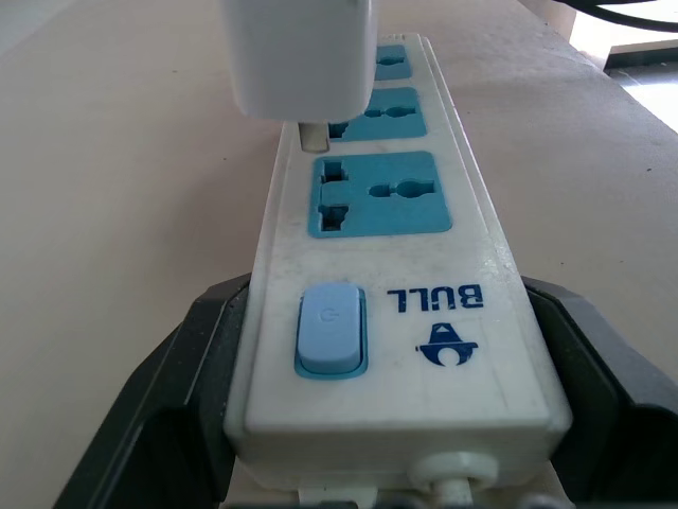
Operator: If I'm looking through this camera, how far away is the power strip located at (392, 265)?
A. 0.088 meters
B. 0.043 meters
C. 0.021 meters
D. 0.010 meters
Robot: A.
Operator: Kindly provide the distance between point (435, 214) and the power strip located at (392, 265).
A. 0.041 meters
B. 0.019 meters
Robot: B.
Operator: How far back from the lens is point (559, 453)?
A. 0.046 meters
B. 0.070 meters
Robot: B.
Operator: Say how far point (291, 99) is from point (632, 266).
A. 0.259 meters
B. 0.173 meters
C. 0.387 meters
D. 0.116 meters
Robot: D.
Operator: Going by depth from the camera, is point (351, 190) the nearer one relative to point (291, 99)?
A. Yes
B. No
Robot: B.
